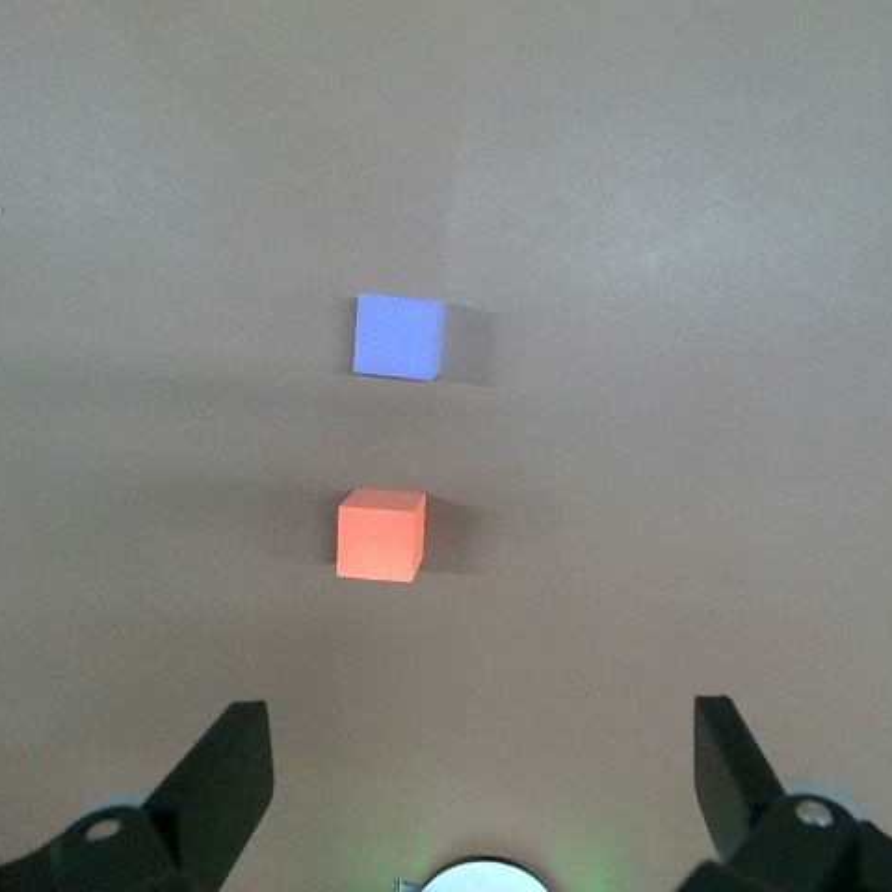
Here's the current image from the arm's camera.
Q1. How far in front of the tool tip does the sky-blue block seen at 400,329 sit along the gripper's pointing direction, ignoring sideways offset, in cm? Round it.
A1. 40 centimeters

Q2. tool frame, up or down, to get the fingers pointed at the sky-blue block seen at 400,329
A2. up

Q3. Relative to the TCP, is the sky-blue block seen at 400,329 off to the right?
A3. no

